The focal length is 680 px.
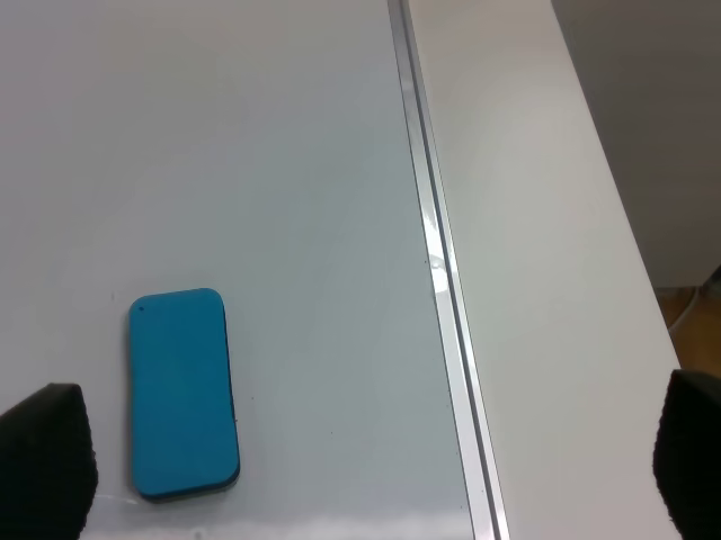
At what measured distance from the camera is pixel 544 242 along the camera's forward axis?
50.0cm

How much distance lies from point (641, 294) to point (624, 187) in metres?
0.805

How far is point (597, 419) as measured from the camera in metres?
0.419

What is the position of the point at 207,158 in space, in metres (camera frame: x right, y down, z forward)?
(-0.117, -0.085, 0.518)

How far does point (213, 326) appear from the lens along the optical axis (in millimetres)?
407

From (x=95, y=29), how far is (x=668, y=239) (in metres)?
1.121

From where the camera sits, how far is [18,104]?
53.1 centimetres

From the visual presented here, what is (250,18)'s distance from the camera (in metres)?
0.632

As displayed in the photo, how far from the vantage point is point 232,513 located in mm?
362

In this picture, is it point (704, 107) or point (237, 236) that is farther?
point (704, 107)

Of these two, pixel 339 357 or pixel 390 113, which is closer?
pixel 339 357

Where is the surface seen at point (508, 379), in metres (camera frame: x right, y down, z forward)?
(0.091, 0.068, 0.428)

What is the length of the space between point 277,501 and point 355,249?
182mm

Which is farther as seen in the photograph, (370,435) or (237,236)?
(237,236)

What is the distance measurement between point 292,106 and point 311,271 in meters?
0.170

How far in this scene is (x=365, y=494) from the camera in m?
0.376

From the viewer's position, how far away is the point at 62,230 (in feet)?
1.517

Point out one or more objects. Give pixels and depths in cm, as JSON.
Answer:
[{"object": "eraser", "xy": [183, 392], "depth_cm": 38.2}]
